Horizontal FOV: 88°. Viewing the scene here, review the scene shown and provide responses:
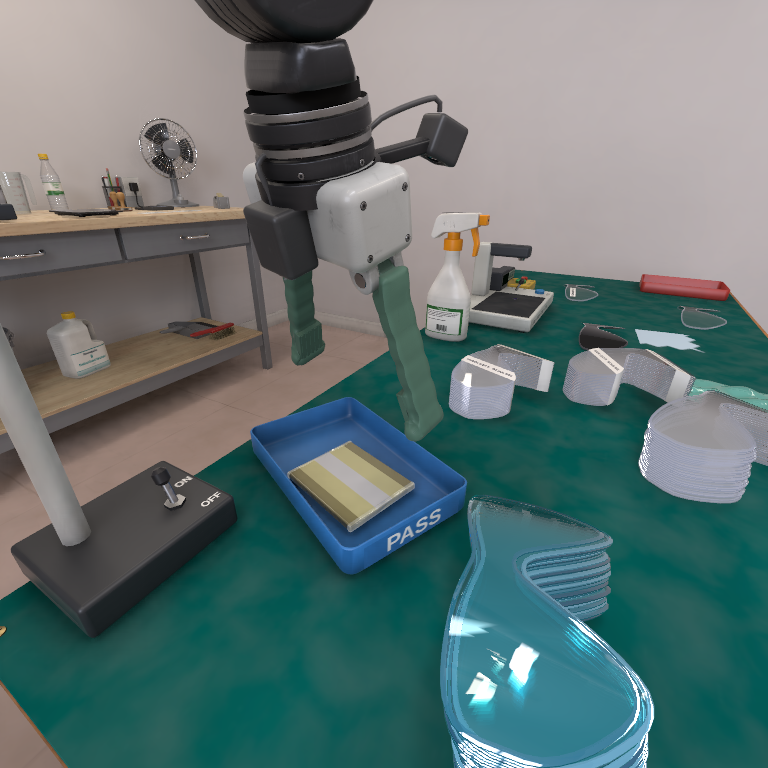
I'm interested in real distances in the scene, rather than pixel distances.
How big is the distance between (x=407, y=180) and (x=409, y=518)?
0.776 feet

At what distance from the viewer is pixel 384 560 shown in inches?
12.28

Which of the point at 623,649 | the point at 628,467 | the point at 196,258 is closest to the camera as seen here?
the point at 623,649

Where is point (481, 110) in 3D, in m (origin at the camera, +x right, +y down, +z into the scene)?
(0.518, -1.452, 2.108)

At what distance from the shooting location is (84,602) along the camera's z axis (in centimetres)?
24.6

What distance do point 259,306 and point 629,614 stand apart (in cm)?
224.1

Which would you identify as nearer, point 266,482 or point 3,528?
point 266,482

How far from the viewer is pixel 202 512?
1.033ft

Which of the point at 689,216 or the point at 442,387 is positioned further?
the point at 689,216

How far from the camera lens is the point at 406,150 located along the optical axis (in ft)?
0.789

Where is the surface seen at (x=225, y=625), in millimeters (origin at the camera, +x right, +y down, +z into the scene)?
(-106, 161, 265)

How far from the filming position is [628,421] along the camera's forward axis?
1.647 ft

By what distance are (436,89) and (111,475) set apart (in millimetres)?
2467

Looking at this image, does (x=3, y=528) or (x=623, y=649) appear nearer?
(x=623, y=649)

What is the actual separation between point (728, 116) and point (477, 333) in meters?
1.842

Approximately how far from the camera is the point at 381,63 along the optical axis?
7.434 ft

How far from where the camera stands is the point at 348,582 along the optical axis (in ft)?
0.966

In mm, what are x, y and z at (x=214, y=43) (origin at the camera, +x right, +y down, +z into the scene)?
(-972, -1952, 2276)

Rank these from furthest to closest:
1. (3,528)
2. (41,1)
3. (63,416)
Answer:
(41,1) > (63,416) > (3,528)

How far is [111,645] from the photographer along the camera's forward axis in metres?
0.253

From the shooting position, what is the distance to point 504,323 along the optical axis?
80.6cm

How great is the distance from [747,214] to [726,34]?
0.710 metres

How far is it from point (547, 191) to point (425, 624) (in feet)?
7.654
